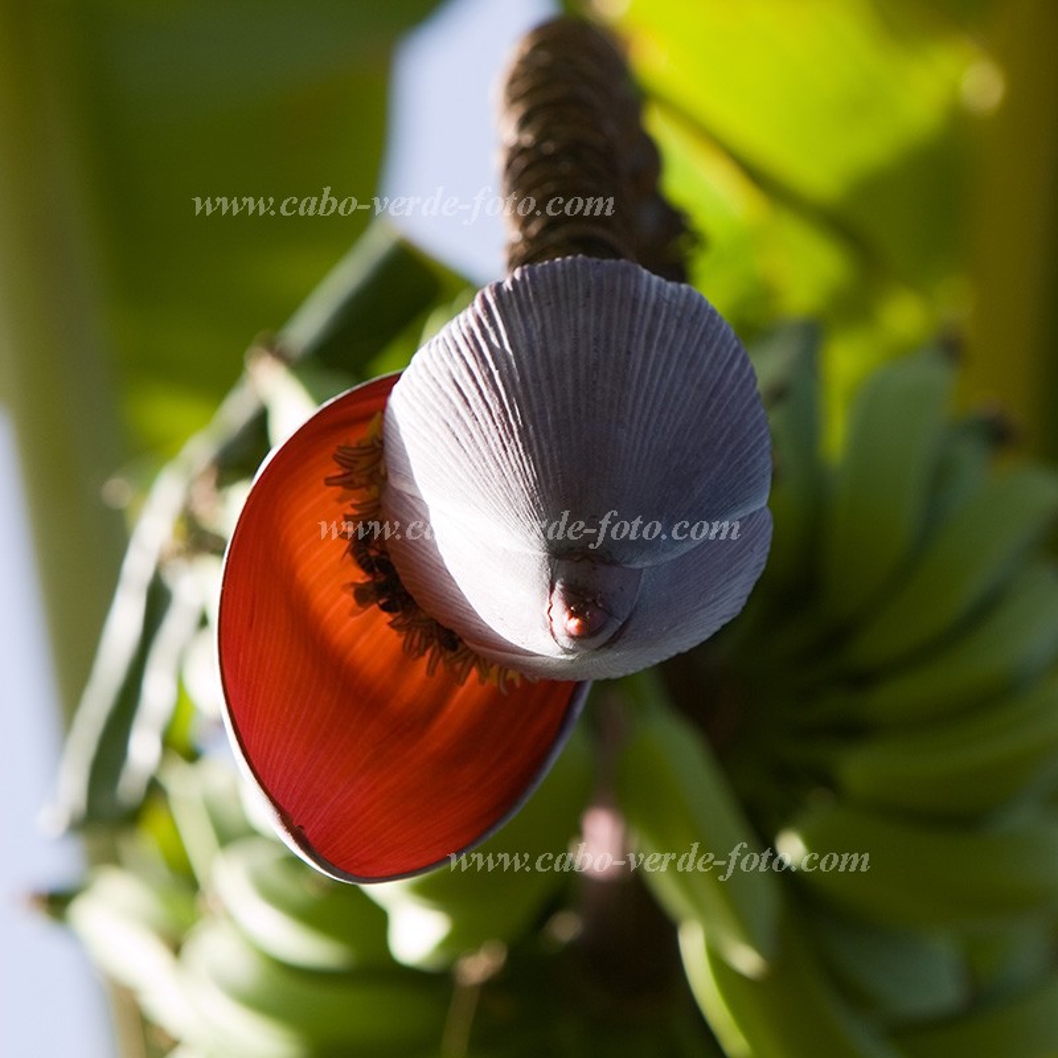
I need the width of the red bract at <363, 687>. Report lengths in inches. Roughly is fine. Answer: Just about 4 in.
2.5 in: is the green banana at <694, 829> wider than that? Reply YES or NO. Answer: NO.
